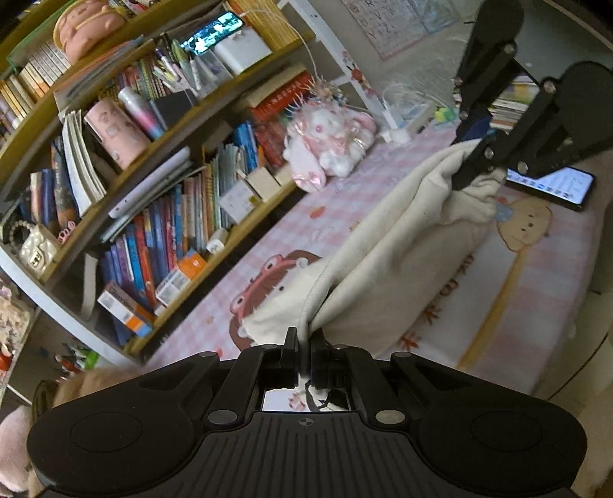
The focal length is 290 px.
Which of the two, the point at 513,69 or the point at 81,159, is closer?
the point at 513,69

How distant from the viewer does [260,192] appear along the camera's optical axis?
2.247 feet

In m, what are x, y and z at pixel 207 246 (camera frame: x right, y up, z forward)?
(-0.241, 0.045, 0.658)

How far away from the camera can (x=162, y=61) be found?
0.454m

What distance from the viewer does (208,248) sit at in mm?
659

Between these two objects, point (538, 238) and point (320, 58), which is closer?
point (538, 238)

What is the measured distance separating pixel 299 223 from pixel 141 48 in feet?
1.844

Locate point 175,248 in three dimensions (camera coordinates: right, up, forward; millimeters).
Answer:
(-325, 40, 654)

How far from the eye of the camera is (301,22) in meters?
0.566

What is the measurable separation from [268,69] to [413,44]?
912 millimetres

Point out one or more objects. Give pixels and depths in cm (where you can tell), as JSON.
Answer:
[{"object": "cream sweatshirt", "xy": [383, 249]}, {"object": "pink checked table cover", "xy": [291, 215], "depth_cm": 65.2}, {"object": "lit phone", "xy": [552, 188]}, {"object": "crowded bookshelf", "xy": [161, 184], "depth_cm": 55.4}]

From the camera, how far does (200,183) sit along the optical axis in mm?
651

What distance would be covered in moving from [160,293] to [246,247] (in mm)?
243

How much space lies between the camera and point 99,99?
17.83 inches

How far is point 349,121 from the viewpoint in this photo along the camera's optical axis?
60.8 centimetres

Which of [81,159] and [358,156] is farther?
[358,156]

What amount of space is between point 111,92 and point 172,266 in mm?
471

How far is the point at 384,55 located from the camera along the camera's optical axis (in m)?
0.973
